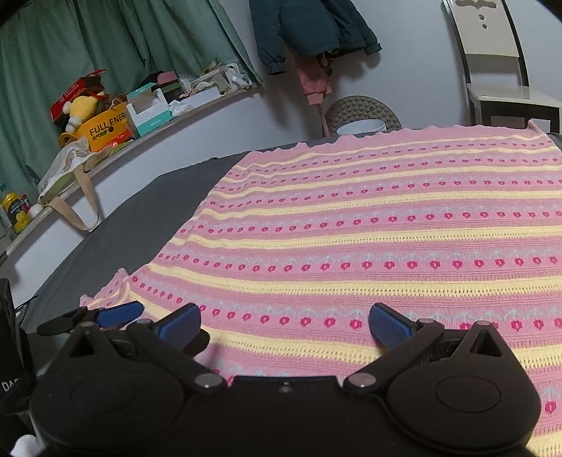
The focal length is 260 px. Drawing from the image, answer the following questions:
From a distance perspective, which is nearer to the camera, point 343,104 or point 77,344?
point 77,344

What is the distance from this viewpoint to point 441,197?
0.221 metres

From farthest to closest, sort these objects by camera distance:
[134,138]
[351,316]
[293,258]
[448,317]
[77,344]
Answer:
[134,138], [293,258], [351,316], [448,317], [77,344]

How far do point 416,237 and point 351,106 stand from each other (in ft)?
4.755

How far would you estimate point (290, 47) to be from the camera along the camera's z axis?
3.095 feet

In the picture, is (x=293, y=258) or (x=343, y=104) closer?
(x=293, y=258)

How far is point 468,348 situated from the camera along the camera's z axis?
6.0cm

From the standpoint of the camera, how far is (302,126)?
1550mm

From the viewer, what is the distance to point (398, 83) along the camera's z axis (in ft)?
3.856

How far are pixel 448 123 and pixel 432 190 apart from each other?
1.381 meters

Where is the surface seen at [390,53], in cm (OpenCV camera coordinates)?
(57.4, -103.6, 106.8)

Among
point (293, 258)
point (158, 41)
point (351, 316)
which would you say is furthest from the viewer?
point (158, 41)

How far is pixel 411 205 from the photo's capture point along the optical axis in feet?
0.762

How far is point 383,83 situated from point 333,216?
139.5 centimetres

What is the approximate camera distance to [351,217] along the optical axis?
0.836ft

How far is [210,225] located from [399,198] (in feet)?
0.769

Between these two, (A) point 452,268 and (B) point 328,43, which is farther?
(B) point 328,43

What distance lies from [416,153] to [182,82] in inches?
56.92

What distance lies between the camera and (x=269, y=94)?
127.4 cm

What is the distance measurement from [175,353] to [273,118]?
57.34 inches

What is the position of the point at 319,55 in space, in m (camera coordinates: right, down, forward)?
(0.166, -0.936, 1.053)

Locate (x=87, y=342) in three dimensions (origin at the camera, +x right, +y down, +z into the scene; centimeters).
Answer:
(-6.5, 3.3, 6.3)

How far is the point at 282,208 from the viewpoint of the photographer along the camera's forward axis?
31.4cm
